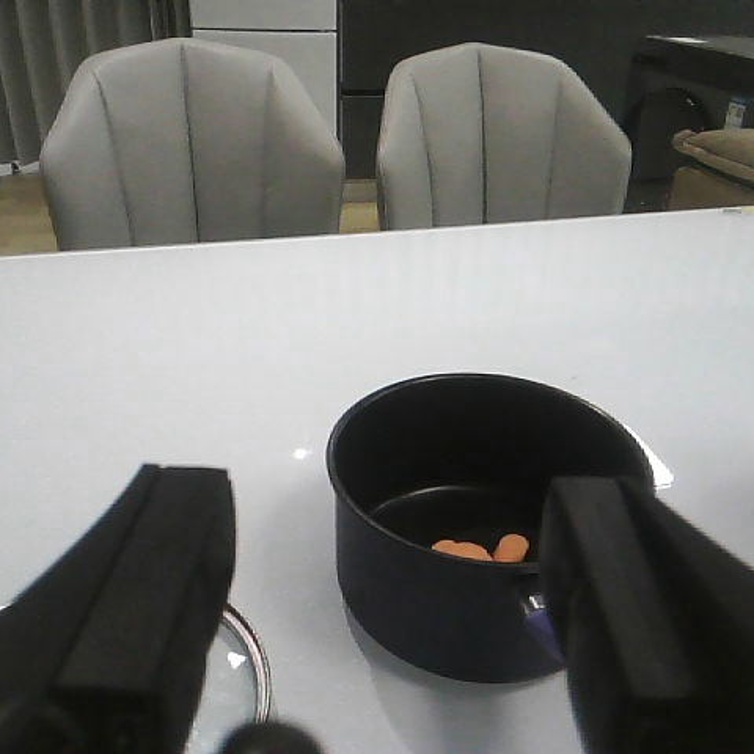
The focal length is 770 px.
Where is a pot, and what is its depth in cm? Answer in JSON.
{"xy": [440, 456], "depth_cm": 49.7}
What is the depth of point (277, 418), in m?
0.590
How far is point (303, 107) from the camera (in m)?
1.307
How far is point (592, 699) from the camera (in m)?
0.090
